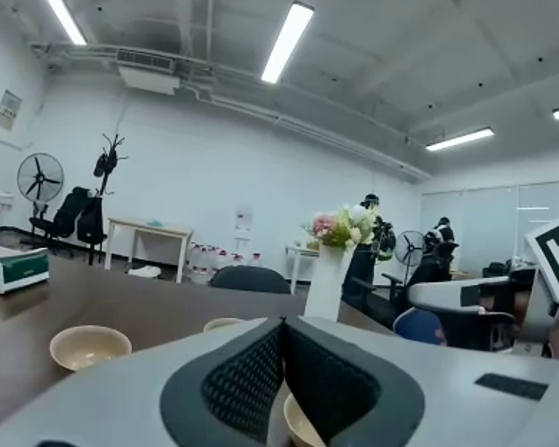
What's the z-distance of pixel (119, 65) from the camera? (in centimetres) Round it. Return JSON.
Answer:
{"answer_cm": 218}
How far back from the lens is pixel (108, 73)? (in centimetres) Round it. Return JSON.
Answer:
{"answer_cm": 265}
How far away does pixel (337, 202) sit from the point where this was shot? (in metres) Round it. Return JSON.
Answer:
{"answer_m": 3.97}
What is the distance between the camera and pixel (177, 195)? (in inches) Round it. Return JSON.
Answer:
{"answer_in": 124}
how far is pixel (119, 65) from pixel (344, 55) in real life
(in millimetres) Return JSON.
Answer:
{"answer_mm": 3279}
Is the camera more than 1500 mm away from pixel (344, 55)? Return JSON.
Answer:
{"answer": true}
